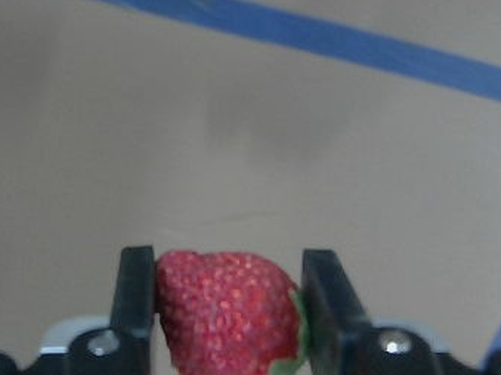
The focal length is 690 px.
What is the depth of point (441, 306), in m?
0.23
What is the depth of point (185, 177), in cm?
20.3
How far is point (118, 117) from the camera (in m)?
0.19
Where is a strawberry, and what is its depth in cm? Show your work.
Pixel: (229, 309)
Endpoints: (164, 330), (305, 330)
Size in the image = 305 - 164 = 141 px
True size ≈ 2.8 cm
Distance = focal length × true size / size in the image = 690 × 2.8 / 141 = 13.7 cm
